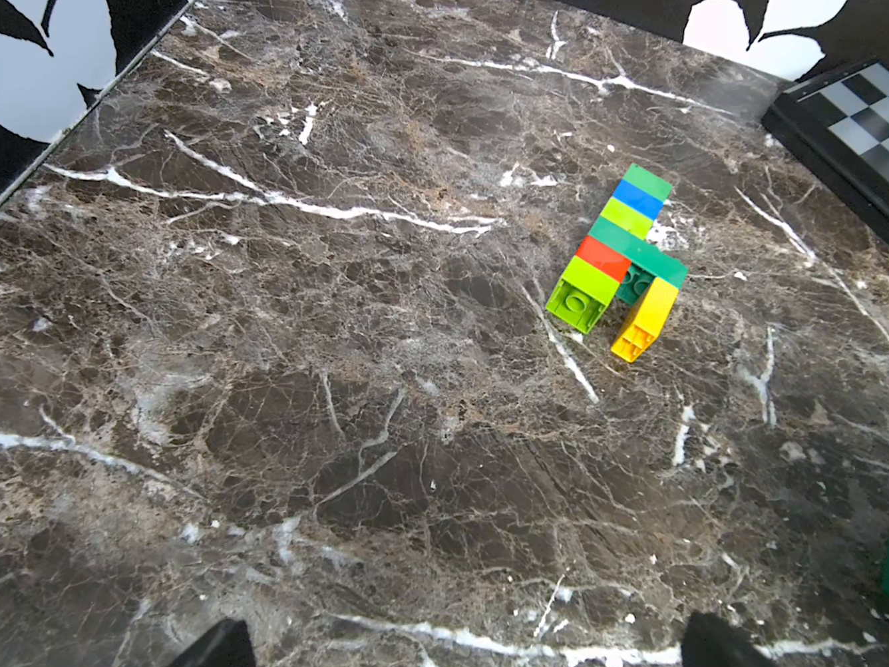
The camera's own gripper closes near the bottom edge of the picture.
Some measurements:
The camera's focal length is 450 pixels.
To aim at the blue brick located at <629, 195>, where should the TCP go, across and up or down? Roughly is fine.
right 11 centimetres and up 6 centimetres
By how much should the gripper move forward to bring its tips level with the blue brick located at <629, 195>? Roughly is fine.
about 25 centimetres
